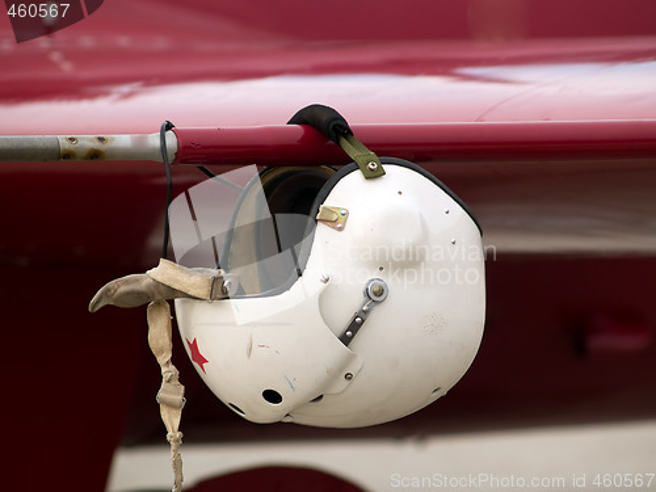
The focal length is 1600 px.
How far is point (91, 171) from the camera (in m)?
1.848
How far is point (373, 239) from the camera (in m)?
1.572
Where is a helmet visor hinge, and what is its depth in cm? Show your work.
Position in the image: (365, 310)
Edge pixels: (344, 344), (382, 280)
Apparent size = √((382 - 344)² + (344 - 280)²) = 74 px
True size ≈ 7.4 cm
Distance from the camera = focal length · true size / apparent size = 1600 · 7.4 / 74 = 160.0 cm
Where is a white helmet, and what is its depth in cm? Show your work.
Position in the image: (332, 290)
Edge pixels: (177, 259), (484, 306)
Apparent size = √((484 - 177)² + (306 - 259)²) = 311 px
True size ≈ 31.0 cm
Distance from the camera = focal length · true size / apparent size = 1600 · 31.0 / 311 = 159.5 cm
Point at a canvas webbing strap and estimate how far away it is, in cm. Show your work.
Position in the image: (340, 137)
Edge pixels: (303, 108), (383, 173)
Apparent size = √((383 - 303)² + (173 - 108)²) = 103 px
True size ≈ 10.4 cm
Distance from the camera = focal length · true size / apparent size = 1600 · 10.4 / 103 = 161.6 cm
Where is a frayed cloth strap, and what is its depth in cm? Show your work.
Position in the image: (190, 280)
Edge pixels: (146, 272), (225, 289)
Apparent size = √((225 - 146)² + (289 - 272)²) = 81 px
True size ≈ 8.1 cm
Distance from the camera = focal length · true size / apparent size = 1600 · 8.1 / 81 = 160.0 cm
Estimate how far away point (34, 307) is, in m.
1.872
